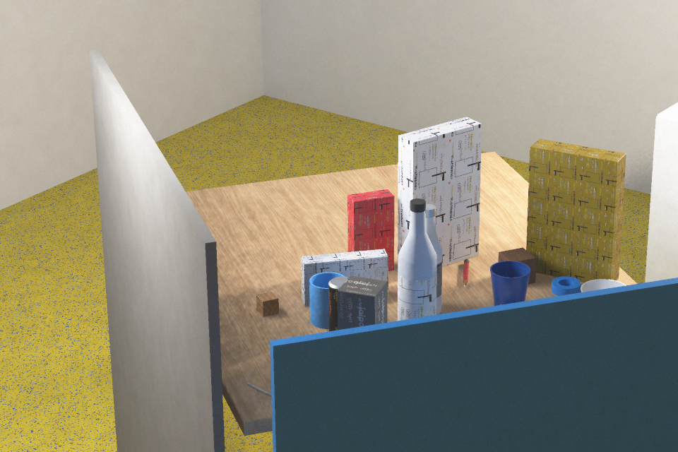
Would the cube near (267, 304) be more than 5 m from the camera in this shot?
no
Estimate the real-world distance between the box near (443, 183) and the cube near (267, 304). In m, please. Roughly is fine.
Approximately 0.5 m.
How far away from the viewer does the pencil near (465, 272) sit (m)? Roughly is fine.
About 3.8 m from the camera.
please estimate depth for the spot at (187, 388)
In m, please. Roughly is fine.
It's about 3.4 m away.
